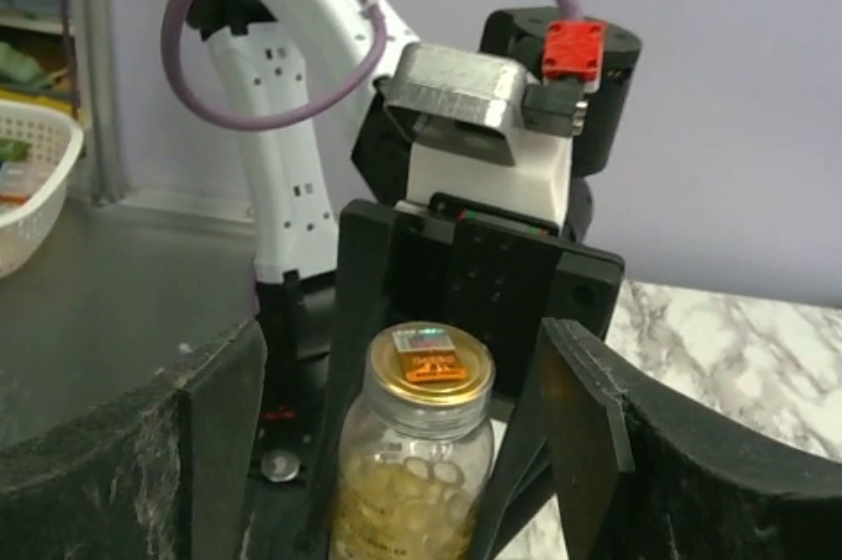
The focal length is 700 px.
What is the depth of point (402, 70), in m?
0.223
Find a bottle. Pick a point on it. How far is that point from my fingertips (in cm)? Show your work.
Where the fingertips would meet: pixel (401, 332), depth: about 14.9 cm
Bottle: pixel (416, 443), depth: about 20.5 cm
Ahead = object depth - fingertip depth = 20.5 - 14.9 = 5.6 cm
Right of the fingertips: about 0.2 cm
Down from the fingertips: about 3.9 cm
Distance = sqrt(ahead^2 + right^2 + down^2) = sqrt(5.6^2 + 0.2^2 + 3.9^2) = 6.8 cm
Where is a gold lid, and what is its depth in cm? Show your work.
Position in the image: (427, 362)
Edge pixels: (370, 357), (493, 371)
Apparent size = sqrt((493 - 370)^2 + (371 - 357)^2) = 124 px
Physical size: about 3.7 cm
Distance from the camera = focal length * physical size / apparent size = 700 * 3.7 / 124 = 20.9 cm
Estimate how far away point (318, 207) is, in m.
0.549
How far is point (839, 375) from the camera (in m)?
0.821
